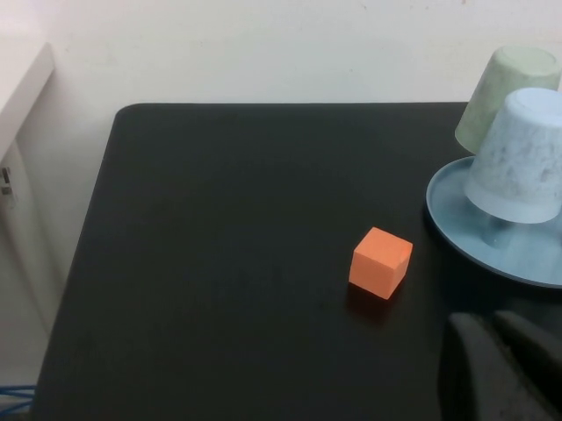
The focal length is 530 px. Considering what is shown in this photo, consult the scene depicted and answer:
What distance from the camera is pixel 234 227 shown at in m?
0.500

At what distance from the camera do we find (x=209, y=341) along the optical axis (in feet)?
1.307

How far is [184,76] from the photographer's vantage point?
0.670 meters

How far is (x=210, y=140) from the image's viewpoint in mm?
619

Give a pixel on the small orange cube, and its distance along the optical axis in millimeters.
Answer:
[382, 261], 424 millimeters

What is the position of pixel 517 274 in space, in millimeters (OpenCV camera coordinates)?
(201, 51, 462)

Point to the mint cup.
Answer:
(505, 92)

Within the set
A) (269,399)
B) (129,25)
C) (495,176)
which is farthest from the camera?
(129,25)

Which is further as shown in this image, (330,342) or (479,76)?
(479,76)

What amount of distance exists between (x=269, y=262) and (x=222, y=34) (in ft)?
1.038

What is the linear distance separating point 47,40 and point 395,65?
420 millimetres

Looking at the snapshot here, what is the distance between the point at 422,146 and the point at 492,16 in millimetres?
184

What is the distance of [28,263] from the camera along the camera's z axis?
716 mm

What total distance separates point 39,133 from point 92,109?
82 mm

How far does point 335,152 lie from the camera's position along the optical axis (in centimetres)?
61.1

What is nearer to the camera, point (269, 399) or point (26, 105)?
point (269, 399)

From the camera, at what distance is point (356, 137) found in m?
0.640

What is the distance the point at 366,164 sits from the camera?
59.5 cm

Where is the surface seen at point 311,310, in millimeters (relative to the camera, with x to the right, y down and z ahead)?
(22, 76, 426)
